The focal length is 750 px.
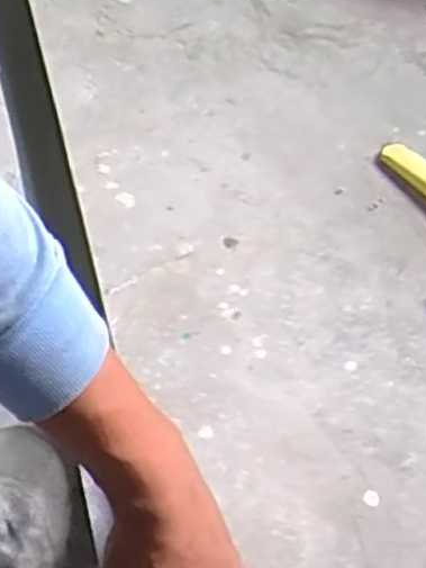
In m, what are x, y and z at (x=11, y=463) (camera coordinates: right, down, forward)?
(-0.129, 0.115, 0.478)

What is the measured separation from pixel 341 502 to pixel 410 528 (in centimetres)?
5.0

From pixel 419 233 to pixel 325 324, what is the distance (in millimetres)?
120

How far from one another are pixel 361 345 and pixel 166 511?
0.285 metres

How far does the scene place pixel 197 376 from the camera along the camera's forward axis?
581 millimetres

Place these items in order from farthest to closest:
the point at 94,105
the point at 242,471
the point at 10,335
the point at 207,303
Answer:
1. the point at 94,105
2. the point at 207,303
3. the point at 242,471
4. the point at 10,335

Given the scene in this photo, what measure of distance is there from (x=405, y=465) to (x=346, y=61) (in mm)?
406

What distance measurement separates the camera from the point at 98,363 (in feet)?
1.128

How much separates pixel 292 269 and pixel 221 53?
263mm

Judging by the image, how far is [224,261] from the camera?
2.080ft

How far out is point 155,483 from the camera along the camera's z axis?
0.354 m

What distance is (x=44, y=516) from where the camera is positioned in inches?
18.07

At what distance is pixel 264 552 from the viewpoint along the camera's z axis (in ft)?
1.710

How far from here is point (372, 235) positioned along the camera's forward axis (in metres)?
0.649

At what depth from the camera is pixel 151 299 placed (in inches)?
24.33

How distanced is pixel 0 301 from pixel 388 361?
35.7cm

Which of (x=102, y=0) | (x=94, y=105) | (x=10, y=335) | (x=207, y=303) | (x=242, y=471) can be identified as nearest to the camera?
(x=10, y=335)

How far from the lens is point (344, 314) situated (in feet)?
2.008

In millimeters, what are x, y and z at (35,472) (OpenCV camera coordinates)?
(-112, 119, 470)

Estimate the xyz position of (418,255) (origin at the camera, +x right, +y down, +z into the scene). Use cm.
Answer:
(17.2, -2.4, 63.9)

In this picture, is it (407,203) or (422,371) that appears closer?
(422,371)

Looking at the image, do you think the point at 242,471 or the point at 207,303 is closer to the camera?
the point at 242,471

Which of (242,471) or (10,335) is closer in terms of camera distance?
(10,335)
